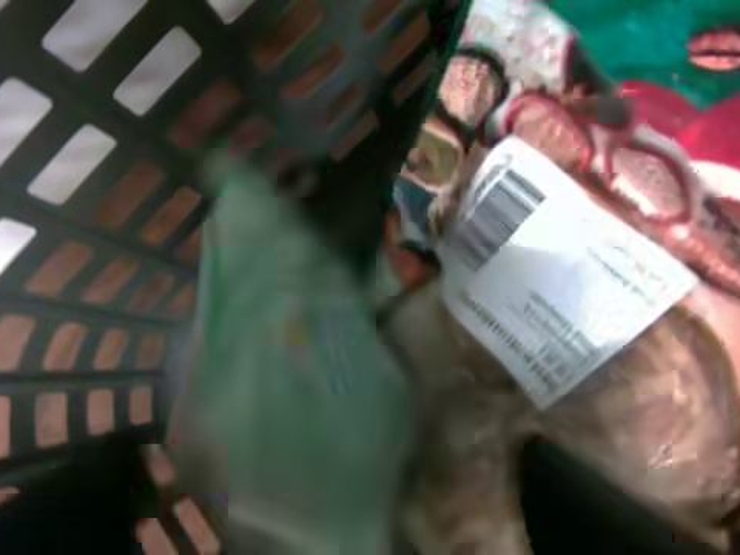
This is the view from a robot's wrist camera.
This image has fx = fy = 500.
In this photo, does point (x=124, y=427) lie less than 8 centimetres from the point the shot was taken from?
No.
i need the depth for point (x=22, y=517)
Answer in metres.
0.059
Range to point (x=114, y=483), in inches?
3.2
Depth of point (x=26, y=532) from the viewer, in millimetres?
59
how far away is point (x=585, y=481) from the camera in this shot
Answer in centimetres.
7.5
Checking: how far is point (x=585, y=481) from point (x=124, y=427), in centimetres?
18.9
